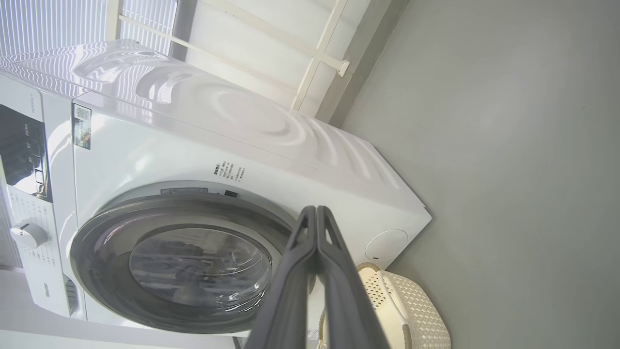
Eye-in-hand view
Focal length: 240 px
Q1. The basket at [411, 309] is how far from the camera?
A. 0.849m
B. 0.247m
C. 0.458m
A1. C

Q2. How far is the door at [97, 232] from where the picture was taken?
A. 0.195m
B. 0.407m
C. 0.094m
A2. B

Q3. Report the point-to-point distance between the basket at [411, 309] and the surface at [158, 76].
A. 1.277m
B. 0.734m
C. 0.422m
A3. B

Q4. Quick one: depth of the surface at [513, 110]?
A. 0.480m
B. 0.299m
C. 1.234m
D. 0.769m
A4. A

